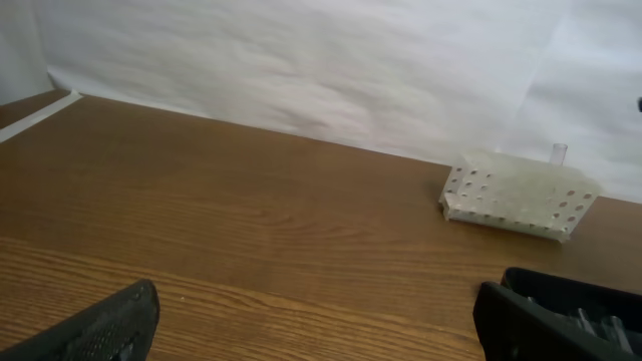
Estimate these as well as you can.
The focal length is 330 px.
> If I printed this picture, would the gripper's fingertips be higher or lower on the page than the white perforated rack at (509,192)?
lower
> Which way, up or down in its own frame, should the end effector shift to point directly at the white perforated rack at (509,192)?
down
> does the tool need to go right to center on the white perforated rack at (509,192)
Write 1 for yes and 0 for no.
1
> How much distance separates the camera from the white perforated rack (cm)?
45.2
